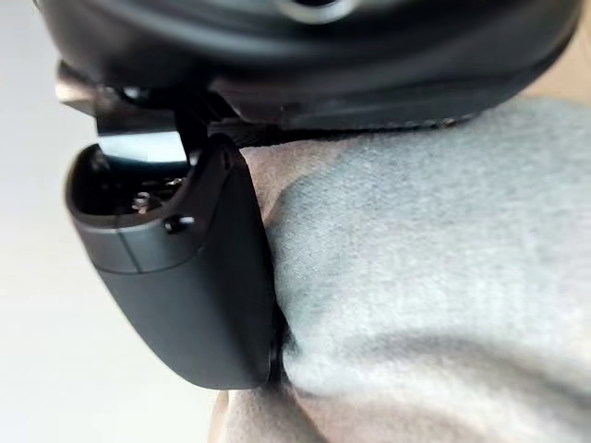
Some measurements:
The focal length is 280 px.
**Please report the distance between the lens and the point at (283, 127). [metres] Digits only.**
0.064

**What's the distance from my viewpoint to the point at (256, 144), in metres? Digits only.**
0.085

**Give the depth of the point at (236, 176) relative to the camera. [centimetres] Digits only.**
6.6

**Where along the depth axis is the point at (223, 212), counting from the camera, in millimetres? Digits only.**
62

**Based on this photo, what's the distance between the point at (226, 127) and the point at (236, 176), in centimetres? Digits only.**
1.7

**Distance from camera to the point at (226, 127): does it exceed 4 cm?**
yes

